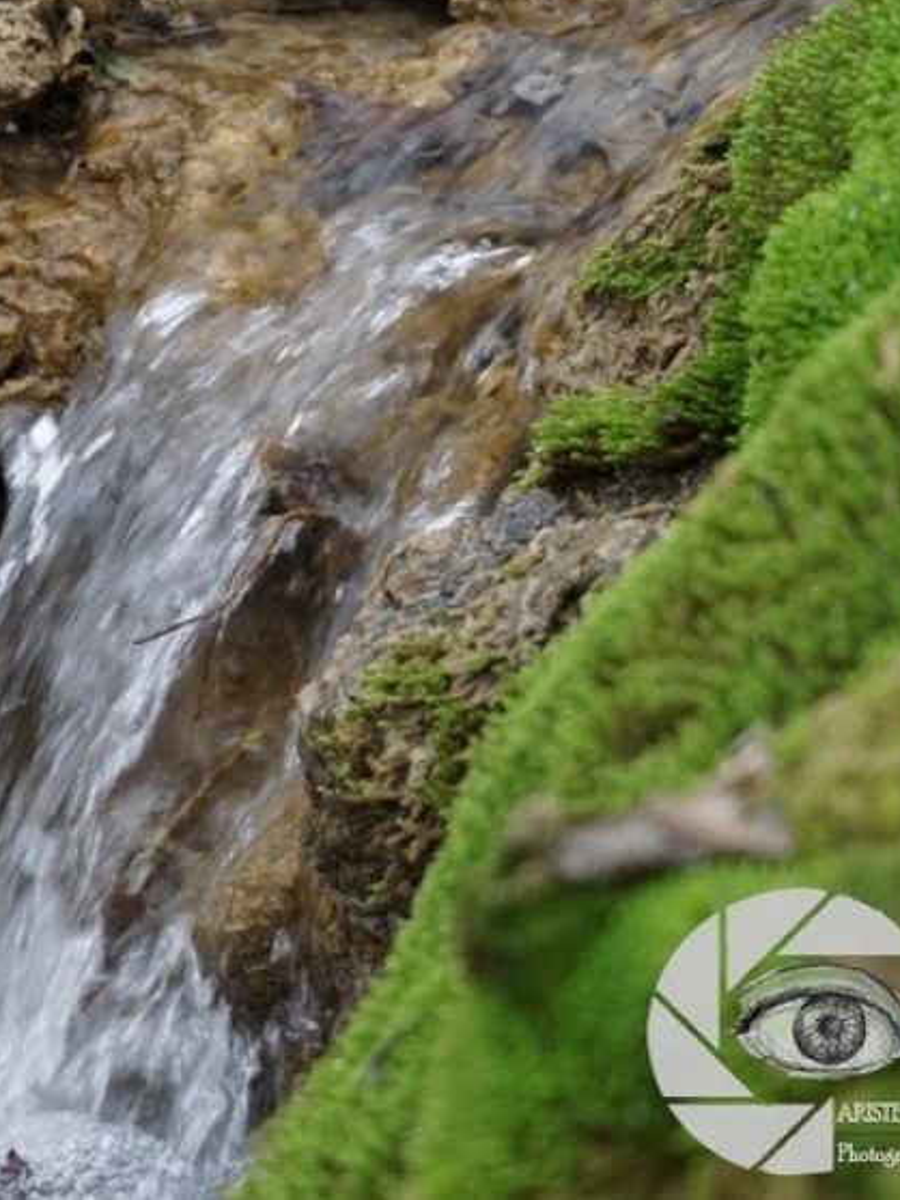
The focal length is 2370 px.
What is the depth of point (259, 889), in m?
3.434
